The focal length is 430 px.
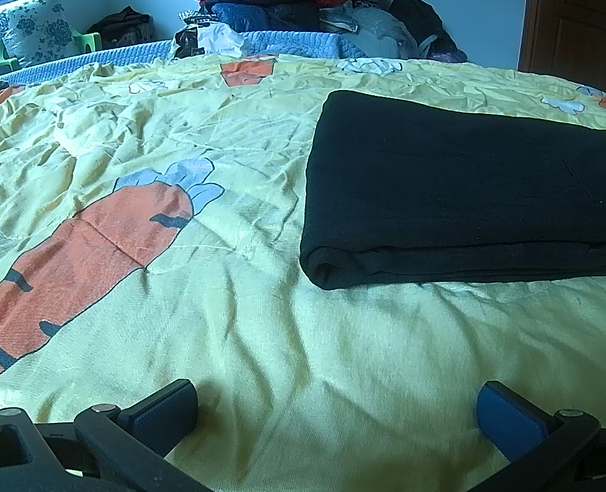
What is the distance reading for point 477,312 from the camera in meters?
0.172

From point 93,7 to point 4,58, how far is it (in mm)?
899

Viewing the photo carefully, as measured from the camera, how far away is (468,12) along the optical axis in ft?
6.672

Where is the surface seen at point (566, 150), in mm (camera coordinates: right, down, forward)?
(185, -73, 263)

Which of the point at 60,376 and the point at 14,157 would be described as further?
the point at 14,157

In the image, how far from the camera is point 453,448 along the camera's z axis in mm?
122

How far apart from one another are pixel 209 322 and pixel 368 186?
109mm

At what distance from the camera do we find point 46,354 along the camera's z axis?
0.164m

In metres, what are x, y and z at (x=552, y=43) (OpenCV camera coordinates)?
(1.345, -1.171, 1.932)

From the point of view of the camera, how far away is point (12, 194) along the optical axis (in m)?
0.300

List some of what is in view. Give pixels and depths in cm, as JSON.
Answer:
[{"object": "yellow bedspread", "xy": [347, 360], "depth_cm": 15.7}]

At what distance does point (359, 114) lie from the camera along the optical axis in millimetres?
312

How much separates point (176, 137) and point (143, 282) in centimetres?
20.5

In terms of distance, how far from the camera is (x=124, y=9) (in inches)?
95.08

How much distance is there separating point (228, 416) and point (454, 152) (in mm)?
215

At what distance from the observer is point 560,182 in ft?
0.752

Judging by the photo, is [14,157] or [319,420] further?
[14,157]

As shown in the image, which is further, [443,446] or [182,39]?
[182,39]
